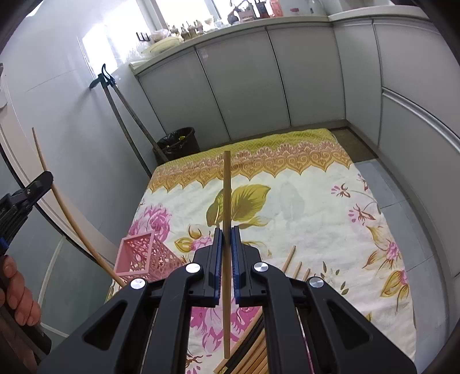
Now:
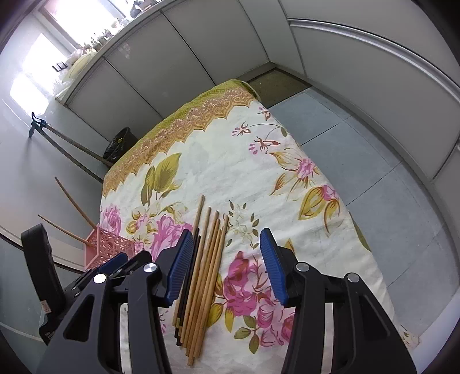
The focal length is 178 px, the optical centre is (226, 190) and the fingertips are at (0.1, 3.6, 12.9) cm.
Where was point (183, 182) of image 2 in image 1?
[270, 222]
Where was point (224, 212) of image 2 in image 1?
[316, 273]
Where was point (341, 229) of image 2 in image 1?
[405, 309]
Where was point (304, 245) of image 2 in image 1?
[379, 319]
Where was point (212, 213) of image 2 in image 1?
[302, 269]
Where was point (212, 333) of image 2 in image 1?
out of view
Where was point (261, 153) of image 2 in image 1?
[359, 223]
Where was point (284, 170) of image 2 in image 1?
[376, 247]
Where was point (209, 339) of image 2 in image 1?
out of view
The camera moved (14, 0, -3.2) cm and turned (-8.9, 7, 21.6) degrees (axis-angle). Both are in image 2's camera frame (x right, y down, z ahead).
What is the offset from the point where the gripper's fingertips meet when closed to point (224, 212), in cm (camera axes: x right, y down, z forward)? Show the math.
In image 1: (316, 273)
Lens distortion: too large to triangulate
Depth ≈ 28.5 cm
Right of the camera = (x - centre x) × depth / focal length = (224 - 226) × 28.5 / 178 = -0.3 cm
Down from the camera = (y - centre y) × depth / focal length = (212 - 190) × 28.5 / 178 = 3.5 cm
Offset = (right, down, depth) - fingertips = (-0.3, 3.5, 28.5) - (0.1, 3.6, 12.9) = (-0.4, -0.1, 15.6) cm
Between the fingers? no
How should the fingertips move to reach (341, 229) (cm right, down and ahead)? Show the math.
In image 1: (405, 309)
Lens distortion: too large to triangulate
Depth ≈ 18.6 cm
Right of the camera ≈ 14.6 cm
Down from the camera ≈ 4.8 cm
Offset = (right, down, depth) - fingertips = (14.6, 4.8, 18.6) - (0.1, 3.6, 12.9) = (14.5, 1.2, 5.7) cm
Between the fingers? no
